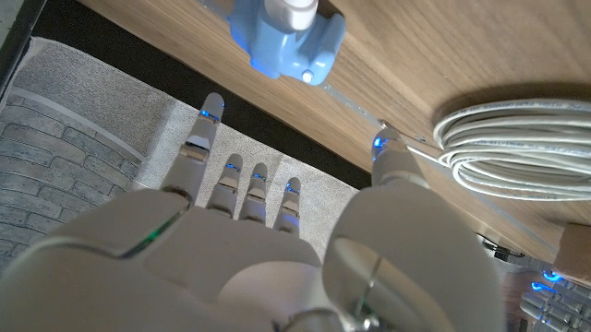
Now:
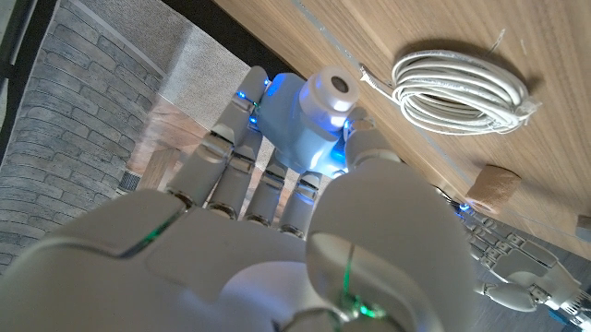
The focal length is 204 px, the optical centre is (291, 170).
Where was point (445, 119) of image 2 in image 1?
[524, 182]
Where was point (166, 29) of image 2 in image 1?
[145, 109]
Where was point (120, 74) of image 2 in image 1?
[90, 165]
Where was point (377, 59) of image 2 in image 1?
[405, 114]
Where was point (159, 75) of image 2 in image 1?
[137, 159]
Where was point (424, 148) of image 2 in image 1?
[465, 200]
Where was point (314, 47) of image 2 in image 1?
[317, 106]
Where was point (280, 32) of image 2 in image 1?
[274, 95]
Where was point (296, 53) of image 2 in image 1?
[296, 114]
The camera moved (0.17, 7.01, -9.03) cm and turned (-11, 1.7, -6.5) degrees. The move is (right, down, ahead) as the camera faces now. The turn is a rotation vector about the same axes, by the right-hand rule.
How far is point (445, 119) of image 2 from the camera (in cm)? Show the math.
Match in image 1: (524, 182)
Lens distortion: small
Corrected for the turn = (524, 182) rotated by (11, -1.7, 6.5) degrees = (509, 168)
Disparity in x = 509 - 445 = 64 px
Pixels from centre = 509 - 291 = 218 px
Depth = (focal length × move right - pixels from centre × move ahead) / disparity = (204 × 0.17 - 218 × (-9.03)) / 64 = (34.68 - (-1968.54)) / 64 = 2003.22 / 64 = 31.3 cm
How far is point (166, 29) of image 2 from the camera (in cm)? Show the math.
Match in image 1: (145, 109)
Lens distortion: small, but non-square pixels can throw off triangulation
Estimated depth ≈ 42.5 cm
